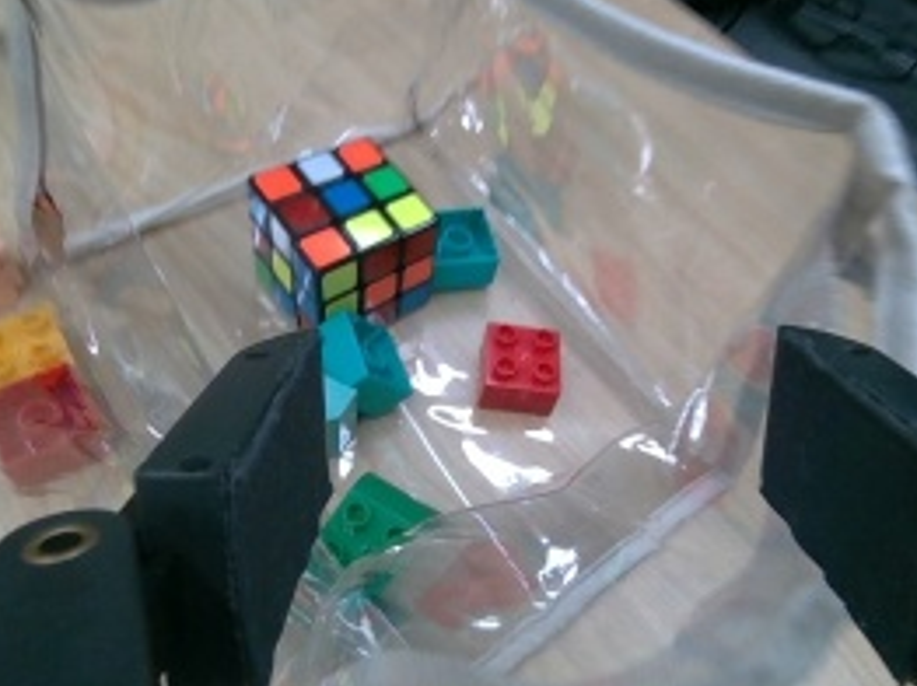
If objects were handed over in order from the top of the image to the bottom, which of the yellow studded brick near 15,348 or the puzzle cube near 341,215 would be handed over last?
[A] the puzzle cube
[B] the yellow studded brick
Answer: B
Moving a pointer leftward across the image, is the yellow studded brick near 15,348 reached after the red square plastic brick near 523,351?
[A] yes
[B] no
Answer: A
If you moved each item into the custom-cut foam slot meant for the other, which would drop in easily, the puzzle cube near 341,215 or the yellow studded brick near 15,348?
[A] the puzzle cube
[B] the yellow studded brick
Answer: B
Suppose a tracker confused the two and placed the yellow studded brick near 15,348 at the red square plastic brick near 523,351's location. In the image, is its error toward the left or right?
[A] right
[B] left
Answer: A
